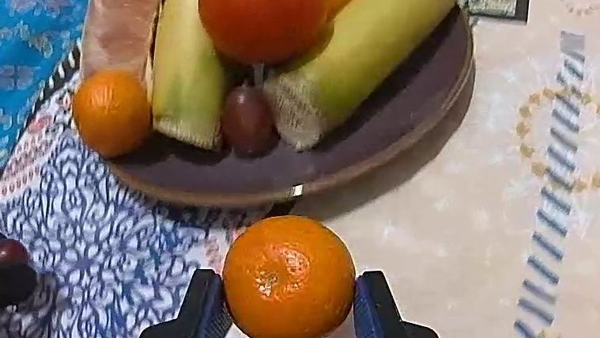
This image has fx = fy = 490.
Scanning this photo from top to bottom, which do you reach first, the orange at (287, 271) or the small dark red fruit at (247, 124)?
The small dark red fruit
If the dark plate at (168, 170) slid sideways at a constant speed, which way, left or right, would get it out of the photo later?
Right
